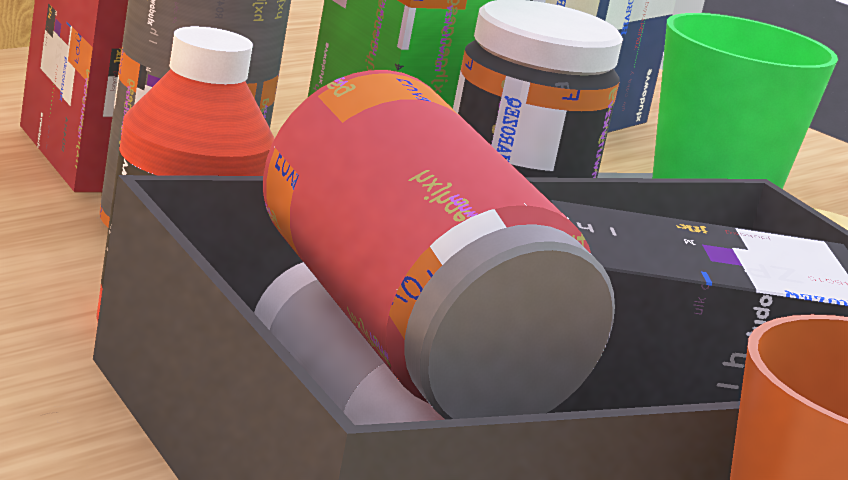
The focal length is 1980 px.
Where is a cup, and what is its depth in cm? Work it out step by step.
Location: (736, 98)
Edges: (660, 93), (816, 108)
Size in pixels = sqrt((816 - 660)^2 + (108 - 93)^2) = 157 px
Actual size ≈ 7.9 cm
Depth = focal length * actual size / size in pixels = 1980 * 7.9 / 157 = 99.6 cm
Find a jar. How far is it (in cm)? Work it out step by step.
Location: (437, 248)
Edges: (357, 327), (515, 170)
Size in pixels = sqrt((515 - 357)^2 + (327 - 170)^2) = 223 px
Actual size ≈ 7.2 cm
Depth = focal length * actual size / size in pixels = 1980 * 7.2 / 223 = 63.9 cm
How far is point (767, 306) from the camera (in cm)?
72.0
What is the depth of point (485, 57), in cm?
84.7
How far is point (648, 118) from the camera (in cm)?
120.3
